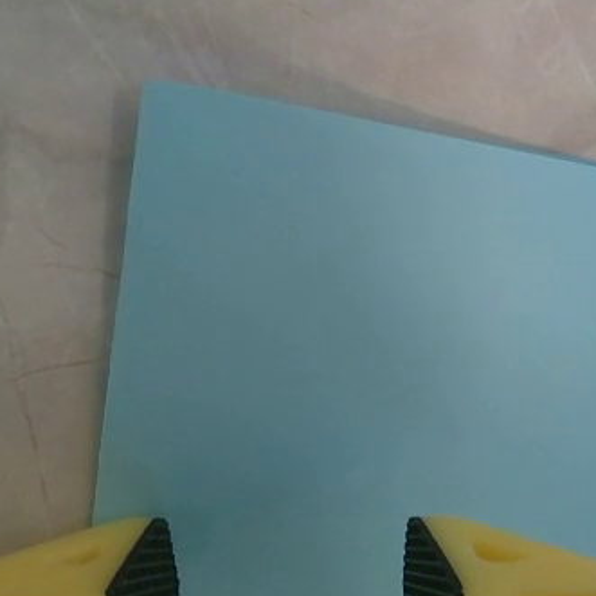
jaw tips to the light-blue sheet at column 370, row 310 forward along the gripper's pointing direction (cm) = 2.4
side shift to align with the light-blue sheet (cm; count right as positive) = +1.3
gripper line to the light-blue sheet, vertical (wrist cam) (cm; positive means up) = +2.3
